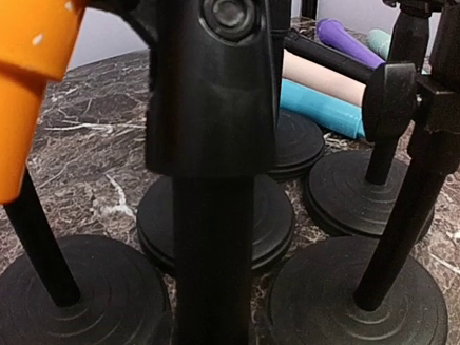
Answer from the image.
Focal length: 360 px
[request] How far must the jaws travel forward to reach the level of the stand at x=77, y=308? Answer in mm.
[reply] Around 57 mm
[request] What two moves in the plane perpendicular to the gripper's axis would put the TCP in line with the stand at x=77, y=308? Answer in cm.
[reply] Left by 7.2 cm; down by 7.0 cm
